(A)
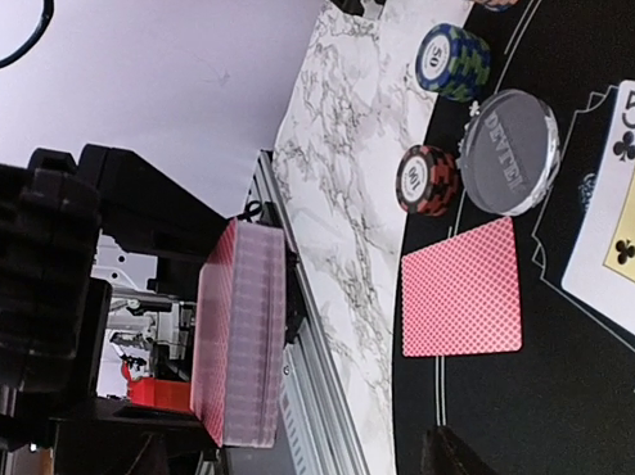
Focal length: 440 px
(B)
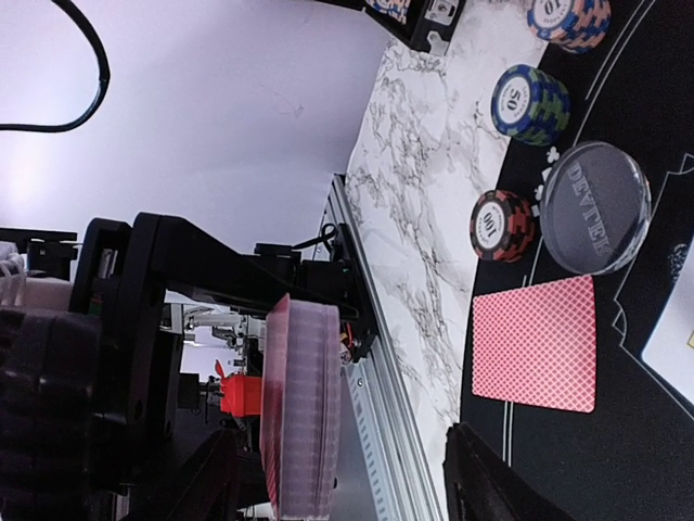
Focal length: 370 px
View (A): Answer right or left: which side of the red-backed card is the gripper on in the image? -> left
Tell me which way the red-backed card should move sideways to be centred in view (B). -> left
